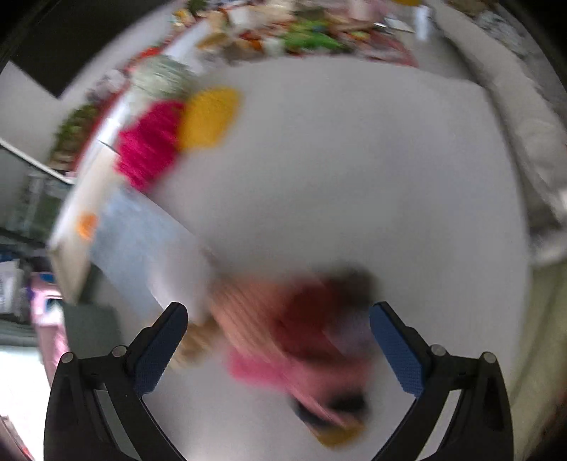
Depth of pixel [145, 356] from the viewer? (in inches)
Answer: 2.5 inches.
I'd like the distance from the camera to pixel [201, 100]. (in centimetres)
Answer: 28.1 centimetres.
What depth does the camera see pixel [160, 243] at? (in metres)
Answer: 0.268 metres.
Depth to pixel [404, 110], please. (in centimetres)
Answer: 22.5 centimetres.
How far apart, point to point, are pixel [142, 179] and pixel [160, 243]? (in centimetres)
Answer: 11.7 centimetres.
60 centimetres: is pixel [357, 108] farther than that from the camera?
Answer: No.
